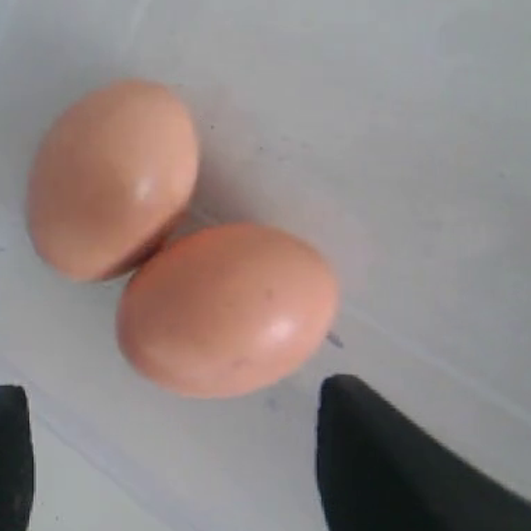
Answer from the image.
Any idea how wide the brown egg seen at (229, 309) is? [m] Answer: ~0.056 metres
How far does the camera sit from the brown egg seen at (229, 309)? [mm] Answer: ~163 millimetres
